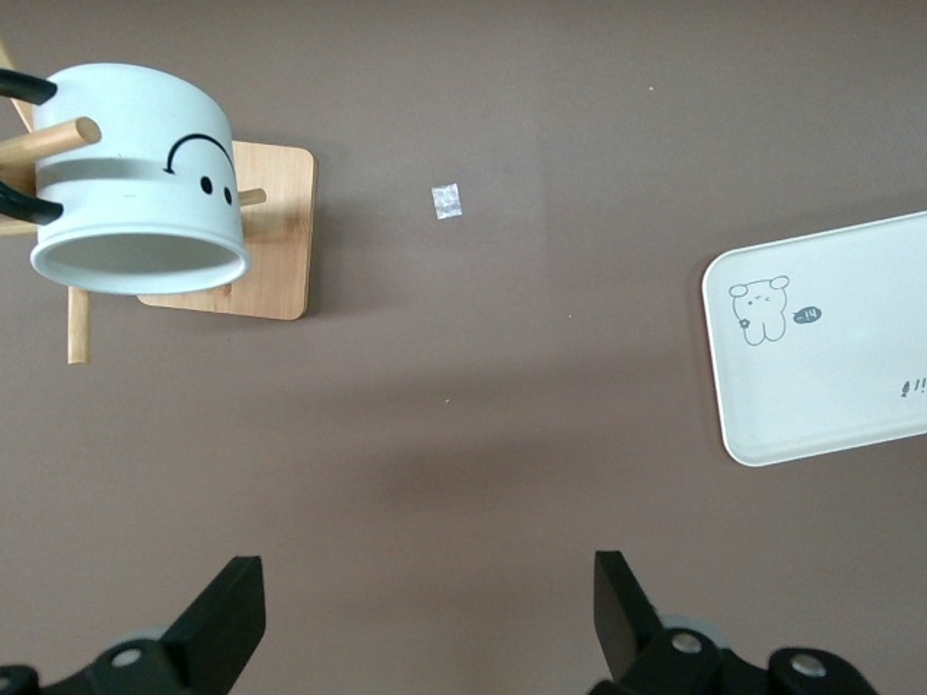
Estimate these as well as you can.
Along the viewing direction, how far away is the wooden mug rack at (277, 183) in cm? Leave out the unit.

51.8

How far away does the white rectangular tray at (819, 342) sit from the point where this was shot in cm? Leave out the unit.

55.4

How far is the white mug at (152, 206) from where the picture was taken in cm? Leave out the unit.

24.7

